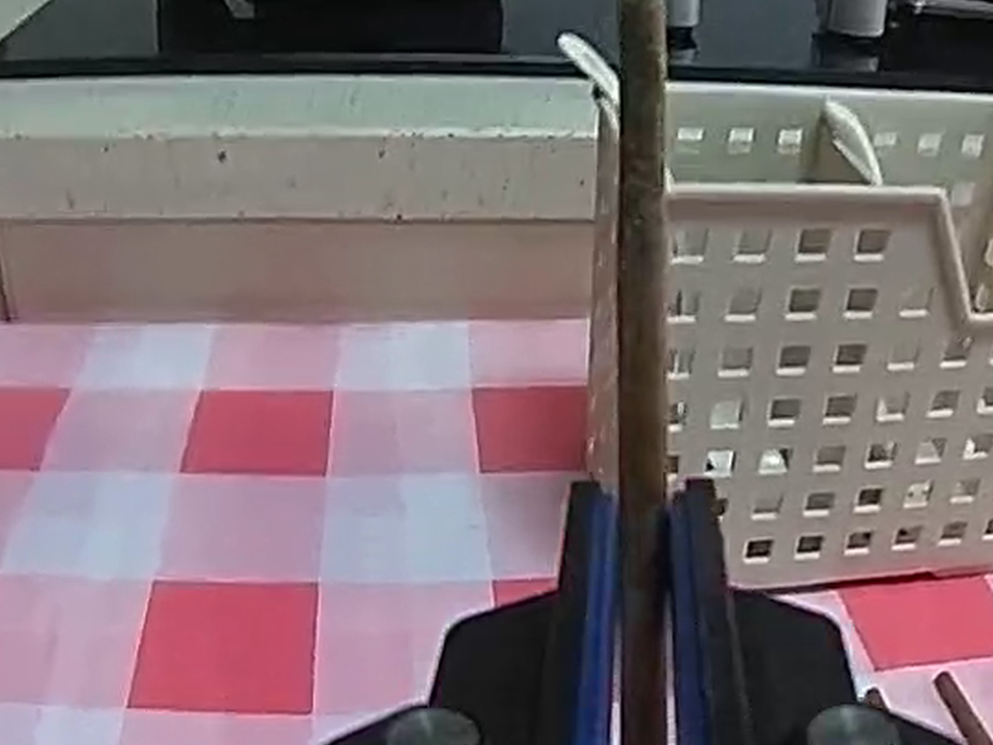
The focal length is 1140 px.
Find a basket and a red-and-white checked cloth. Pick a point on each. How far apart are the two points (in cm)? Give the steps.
Basket: pixel (879, 336), depth ~ 31.7 cm
Red-and-white checked cloth: pixel (19, 570), depth ~ 32.9 cm
Difference in the image plane ~ 28.8 cm
Depth difference = 32.9 - 31.7 = 1.2 cm
Straight-line distance = sqrt(difference in the image plane**2 + depth difference**2) = sqrt(28.8**2 + 1.2**2) = 28.8 cm
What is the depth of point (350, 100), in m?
0.476
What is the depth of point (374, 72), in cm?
51.2
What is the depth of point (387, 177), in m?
0.454
